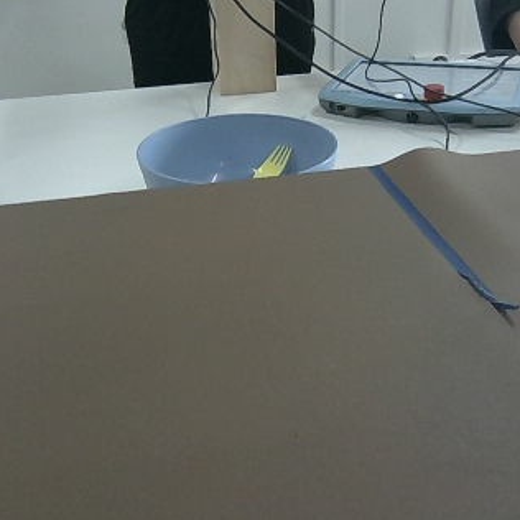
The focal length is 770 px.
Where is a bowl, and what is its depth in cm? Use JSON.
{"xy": [211, 150], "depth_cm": 81.5}
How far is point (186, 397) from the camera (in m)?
0.396
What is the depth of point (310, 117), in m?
1.103
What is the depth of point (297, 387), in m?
0.400
